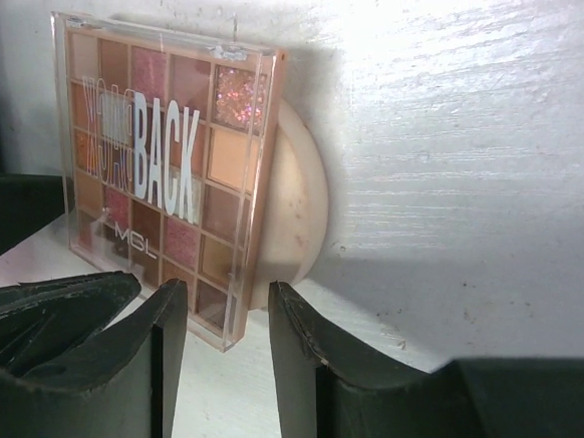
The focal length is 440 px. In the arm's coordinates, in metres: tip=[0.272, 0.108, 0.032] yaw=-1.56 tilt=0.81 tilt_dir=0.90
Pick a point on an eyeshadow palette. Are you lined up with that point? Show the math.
Eyeshadow palette: pixel (168, 94)
Spot straight below the gripper: (234, 283)
Gap right in the picture ≈ -0.027 m
Gap up in the picture ≈ 0.061 m
Picture right, in the arm's axes = (cos(yaw), sin(yaw)) = (cos(-1.56), sin(-1.56)) = (0.011, -1.000)
Picture up, in the arm's axes = (-sin(yaw), cos(yaw)) = (1.000, 0.011)
Move = gap right * picture right + gap up * picture up = -0.027 * (0.011, -1.000) + 0.061 * (1.000, 0.011) = (0.061, 0.028) m
New position = tip + move = (0.272, 0.108) + (0.061, 0.028) = (0.333, 0.136) m
Length of the move = sqrt(0.061^2 + 0.028^2) = 0.067 m
Lined up (within 0.02 m)? 0.067 >= 0.02, so no
